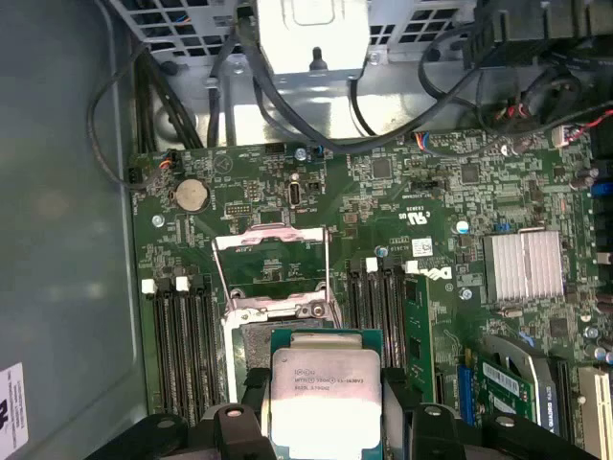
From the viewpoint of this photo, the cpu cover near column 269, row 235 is 19.8 cm away.
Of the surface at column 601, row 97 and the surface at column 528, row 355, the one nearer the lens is the surface at column 528, row 355.
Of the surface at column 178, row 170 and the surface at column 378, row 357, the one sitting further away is the surface at column 178, row 170.
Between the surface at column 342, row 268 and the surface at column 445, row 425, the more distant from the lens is the surface at column 342, row 268.
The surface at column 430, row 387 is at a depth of 21.5 cm.
